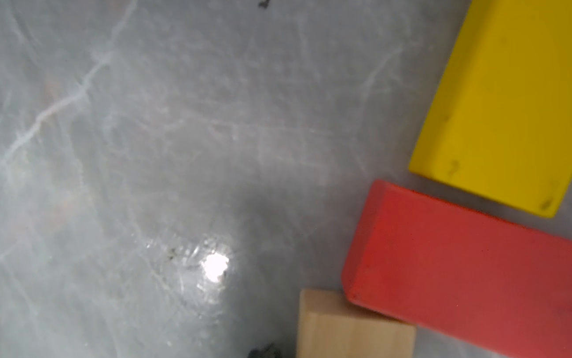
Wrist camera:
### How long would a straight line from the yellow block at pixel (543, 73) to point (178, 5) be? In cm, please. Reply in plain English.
Around 9.0 cm, point to point.

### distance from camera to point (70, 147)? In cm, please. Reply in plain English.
About 8.7 cm from the camera.

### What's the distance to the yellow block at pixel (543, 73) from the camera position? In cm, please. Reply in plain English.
It's 7.2 cm away.

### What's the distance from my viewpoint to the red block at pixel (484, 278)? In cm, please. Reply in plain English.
It's roughly 7.5 cm from the lens.

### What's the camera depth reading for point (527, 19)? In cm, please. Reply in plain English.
7.1 cm, roughly.

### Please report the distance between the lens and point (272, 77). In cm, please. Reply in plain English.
Somewhere near 8.6 cm.

